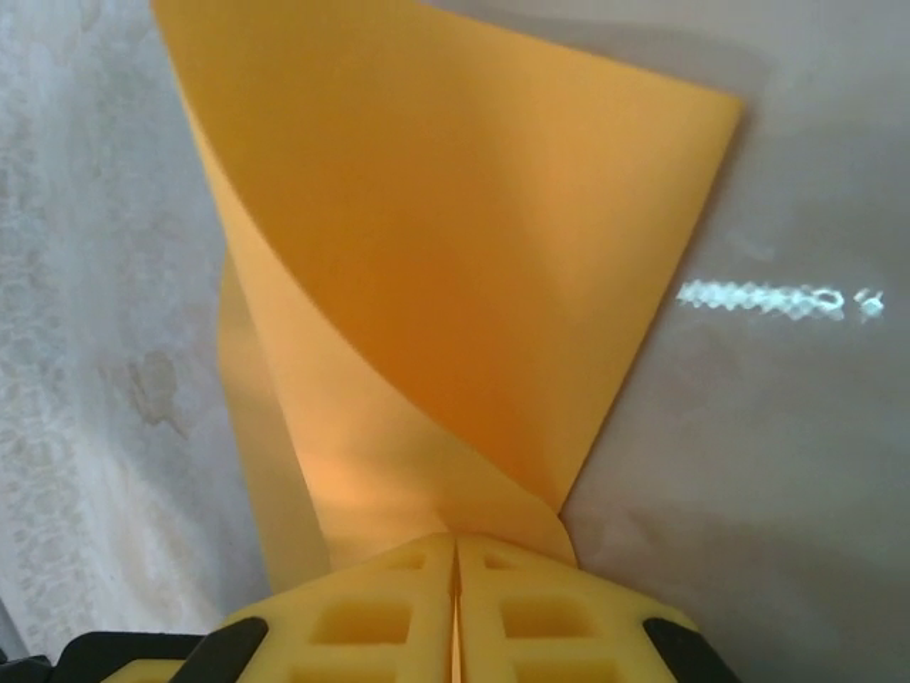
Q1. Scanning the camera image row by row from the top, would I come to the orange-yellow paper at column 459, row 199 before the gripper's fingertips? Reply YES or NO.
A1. YES

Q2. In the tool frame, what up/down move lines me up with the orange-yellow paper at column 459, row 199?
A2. 2.2 in up

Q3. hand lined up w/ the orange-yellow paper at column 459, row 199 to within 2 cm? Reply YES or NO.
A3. NO

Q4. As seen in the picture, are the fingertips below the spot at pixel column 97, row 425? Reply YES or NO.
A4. YES

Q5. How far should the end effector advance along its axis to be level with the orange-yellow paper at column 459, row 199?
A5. 0.5 in

